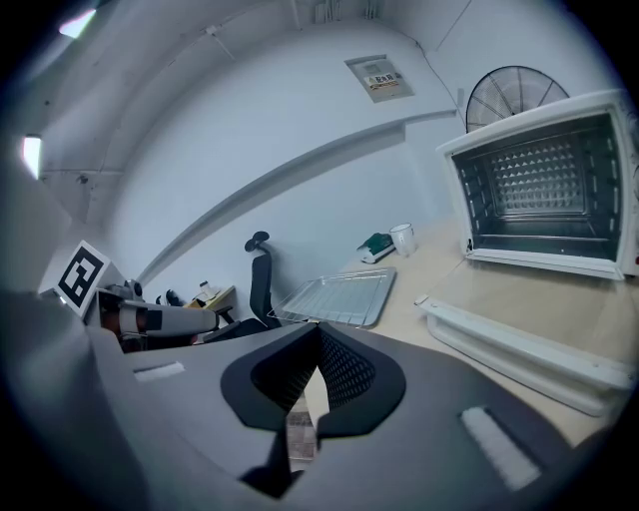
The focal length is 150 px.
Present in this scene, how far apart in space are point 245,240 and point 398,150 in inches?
62.74

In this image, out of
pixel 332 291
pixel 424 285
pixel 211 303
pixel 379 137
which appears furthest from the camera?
pixel 211 303

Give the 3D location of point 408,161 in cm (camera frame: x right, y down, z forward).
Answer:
(75.1, -76.4, 107.4)

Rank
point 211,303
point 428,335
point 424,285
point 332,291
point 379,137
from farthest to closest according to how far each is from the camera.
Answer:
point 211,303 > point 379,137 > point 332,291 > point 424,285 > point 428,335

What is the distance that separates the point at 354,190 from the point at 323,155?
1.268ft

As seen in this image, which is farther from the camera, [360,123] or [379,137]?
[379,137]

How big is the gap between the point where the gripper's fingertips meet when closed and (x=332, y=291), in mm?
379

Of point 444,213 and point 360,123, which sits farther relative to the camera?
point 444,213

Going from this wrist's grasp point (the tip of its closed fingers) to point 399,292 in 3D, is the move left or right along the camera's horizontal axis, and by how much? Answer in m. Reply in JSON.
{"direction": "right", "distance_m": 0.189}

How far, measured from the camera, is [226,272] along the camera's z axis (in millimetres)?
1448

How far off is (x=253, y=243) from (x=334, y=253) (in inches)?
26.52

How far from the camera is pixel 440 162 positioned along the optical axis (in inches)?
9.21

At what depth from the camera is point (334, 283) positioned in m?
0.521

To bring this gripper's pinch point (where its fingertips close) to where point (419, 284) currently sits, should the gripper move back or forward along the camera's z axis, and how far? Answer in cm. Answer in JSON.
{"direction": "forward", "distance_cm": 19.9}

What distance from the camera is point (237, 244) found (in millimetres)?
1358

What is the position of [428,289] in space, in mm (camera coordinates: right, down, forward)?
(229, 83, 276)

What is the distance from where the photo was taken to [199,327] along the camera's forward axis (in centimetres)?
10.6

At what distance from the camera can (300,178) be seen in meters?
1.184

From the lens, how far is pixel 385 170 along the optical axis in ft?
3.651

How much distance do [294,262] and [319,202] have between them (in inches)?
22.93

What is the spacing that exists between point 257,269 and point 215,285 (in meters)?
0.769

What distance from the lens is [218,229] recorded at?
133.7cm

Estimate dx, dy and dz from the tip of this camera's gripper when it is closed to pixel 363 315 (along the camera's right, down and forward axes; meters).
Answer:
(0.099, 0.086, 0.195)

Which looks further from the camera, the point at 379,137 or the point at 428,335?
the point at 379,137

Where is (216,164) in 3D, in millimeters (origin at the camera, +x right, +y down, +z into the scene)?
(-912, -756, 1060)

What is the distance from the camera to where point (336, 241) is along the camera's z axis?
1.278m

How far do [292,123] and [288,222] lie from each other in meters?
0.802
